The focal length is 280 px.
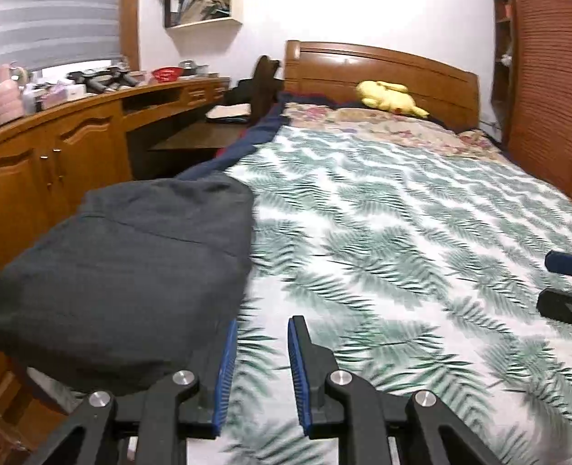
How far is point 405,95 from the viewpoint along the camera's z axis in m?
1.584

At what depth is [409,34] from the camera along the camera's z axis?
1536 millimetres

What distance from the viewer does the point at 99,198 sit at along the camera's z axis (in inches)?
12.29

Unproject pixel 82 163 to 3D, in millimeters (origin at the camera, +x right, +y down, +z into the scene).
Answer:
(-676, -248, 741)

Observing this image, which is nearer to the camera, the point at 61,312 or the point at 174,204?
the point at 61,312

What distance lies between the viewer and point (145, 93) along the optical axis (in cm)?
109.6

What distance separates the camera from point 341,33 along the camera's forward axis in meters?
1.634

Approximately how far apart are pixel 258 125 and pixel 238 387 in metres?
1.158

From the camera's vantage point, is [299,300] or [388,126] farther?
[388,126]

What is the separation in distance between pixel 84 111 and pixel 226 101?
1.193 meters

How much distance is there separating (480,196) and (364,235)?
0.512 m

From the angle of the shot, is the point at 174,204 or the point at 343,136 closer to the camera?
the point at 174,204

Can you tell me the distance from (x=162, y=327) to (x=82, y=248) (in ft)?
0.443

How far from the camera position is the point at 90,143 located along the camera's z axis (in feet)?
2.509

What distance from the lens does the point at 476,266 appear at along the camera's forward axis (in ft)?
1.270

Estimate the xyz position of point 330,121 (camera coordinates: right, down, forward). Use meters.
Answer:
(0.248, -0.609, 1.438)

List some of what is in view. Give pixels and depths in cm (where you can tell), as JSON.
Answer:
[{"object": "bed", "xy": [425, 268], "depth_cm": 37.3}, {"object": "dark grey folded garment", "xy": [120, 277], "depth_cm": 20.9}, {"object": "louvred wardrobe", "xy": [562, 109]}, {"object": "wooden headboard", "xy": [380, 68], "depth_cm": 164.6}, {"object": "yellow plush toy", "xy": [389, 95], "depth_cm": 155.6}]

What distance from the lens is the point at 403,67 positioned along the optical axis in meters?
1.619
